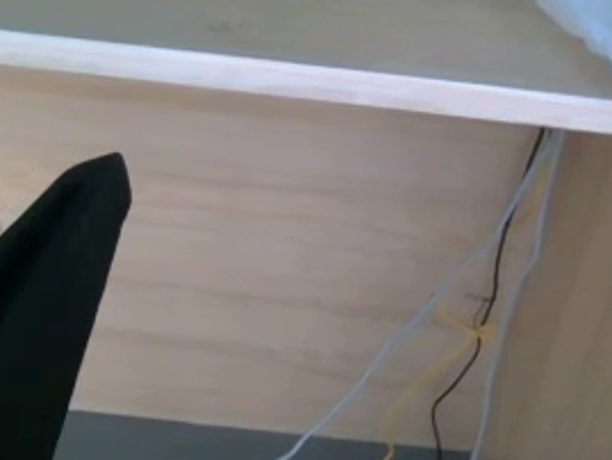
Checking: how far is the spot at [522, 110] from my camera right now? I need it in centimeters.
That's 28.2 cm.
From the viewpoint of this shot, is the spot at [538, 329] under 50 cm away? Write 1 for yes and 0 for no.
0
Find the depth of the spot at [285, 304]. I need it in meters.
That's 1.098 m.
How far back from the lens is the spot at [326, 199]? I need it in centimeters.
About 97.3 cm.
